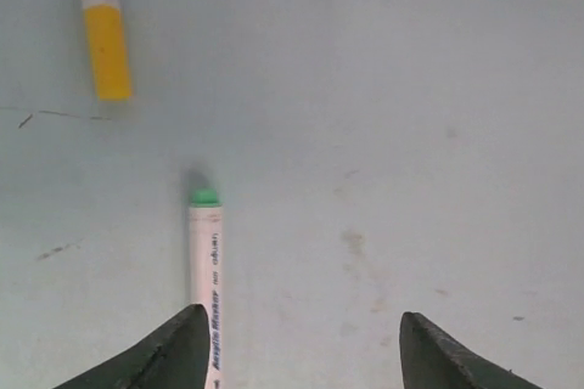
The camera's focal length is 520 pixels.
Relative to the gripper, the teal-capped marker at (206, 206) is on the left.
The forward offset of the teal-capped marker from the gripper's fingertips along the gripper's pointing direction is 69 mm.
